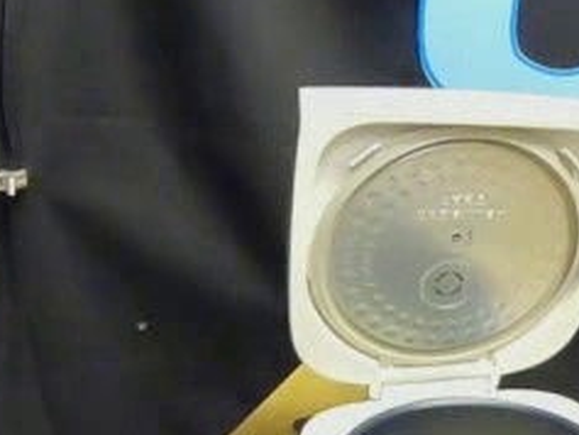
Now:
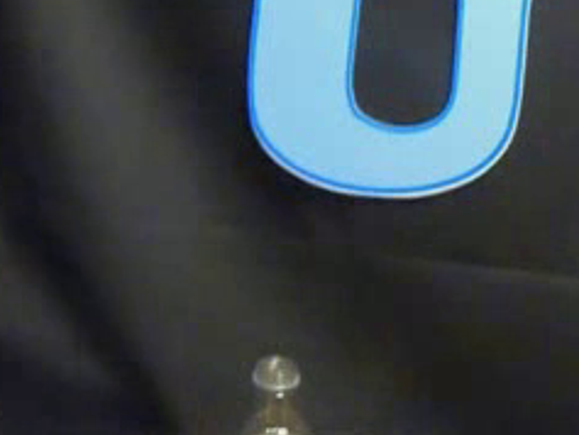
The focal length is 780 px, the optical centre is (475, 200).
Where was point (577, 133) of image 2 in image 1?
out of view
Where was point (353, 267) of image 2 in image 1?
hidden
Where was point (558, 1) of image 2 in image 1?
out of view
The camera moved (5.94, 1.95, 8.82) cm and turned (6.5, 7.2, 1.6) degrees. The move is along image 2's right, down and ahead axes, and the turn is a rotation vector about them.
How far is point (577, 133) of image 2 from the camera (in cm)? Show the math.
In image 1: out of view, so can't triangulate
Depth ≈ 77.1 cm
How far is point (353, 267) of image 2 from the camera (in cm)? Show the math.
In image 1: hidden, so can't triangulate
Depth ≈ 78.6 cm
